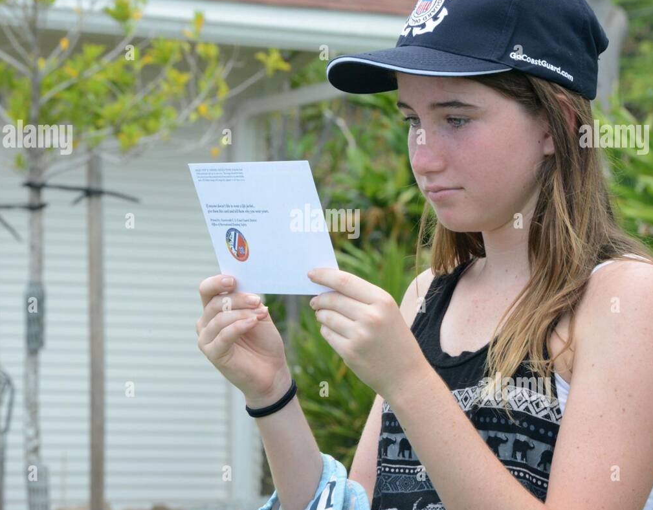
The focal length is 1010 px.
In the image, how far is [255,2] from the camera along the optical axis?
6397 mm

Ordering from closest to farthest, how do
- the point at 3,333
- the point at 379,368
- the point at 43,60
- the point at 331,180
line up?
the point at 379,368 → the point at 43,60 → the point at 3,333 → the point at 331,180

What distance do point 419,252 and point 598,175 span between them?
0.54m

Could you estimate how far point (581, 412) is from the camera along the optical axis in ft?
5.25

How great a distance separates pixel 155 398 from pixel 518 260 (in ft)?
18.5

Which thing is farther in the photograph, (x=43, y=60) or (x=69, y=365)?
(x=69, y=365)

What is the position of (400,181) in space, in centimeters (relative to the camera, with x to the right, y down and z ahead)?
(62, -61, 835)

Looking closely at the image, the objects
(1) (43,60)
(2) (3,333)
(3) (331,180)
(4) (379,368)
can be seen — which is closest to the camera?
(4) (379,368)

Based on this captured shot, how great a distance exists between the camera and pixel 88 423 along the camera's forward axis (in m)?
7.19

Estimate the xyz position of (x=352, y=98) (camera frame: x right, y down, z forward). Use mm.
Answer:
(238, -1445, 9285)

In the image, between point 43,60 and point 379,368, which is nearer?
point 379,368

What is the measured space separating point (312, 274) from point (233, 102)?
236 inches

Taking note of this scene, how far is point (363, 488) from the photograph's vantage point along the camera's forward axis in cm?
204

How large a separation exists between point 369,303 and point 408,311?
0.55 meters

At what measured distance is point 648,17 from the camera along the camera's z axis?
20120mm

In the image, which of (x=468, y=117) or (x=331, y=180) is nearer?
(x=468, y=117)

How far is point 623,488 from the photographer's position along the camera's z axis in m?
1.58

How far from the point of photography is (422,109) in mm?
1804

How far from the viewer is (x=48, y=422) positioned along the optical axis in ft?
23.4

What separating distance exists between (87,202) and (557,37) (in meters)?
4.49

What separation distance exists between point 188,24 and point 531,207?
468 cm

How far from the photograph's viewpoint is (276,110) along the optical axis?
743cm

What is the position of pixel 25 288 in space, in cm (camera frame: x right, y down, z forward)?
(-212, 24, 712)
